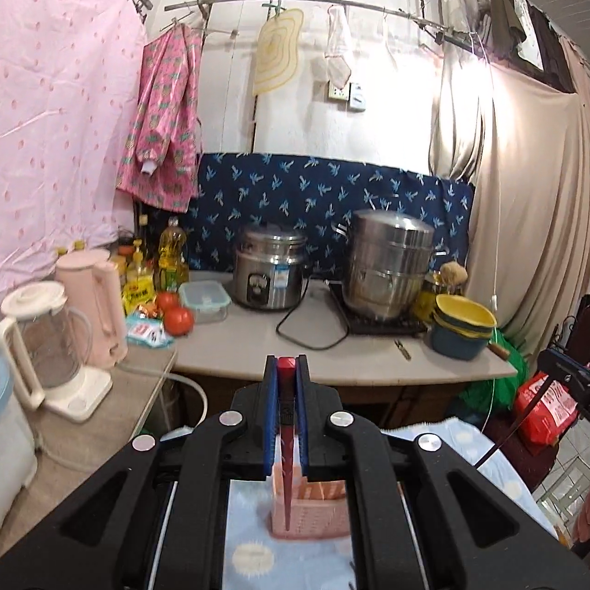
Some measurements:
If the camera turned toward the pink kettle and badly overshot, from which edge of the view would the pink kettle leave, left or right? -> right
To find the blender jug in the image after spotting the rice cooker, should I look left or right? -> left
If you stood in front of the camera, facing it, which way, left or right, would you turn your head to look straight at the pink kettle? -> right
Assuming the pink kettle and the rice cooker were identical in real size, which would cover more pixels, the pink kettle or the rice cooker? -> the pink kettle
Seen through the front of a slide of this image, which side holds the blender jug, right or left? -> left
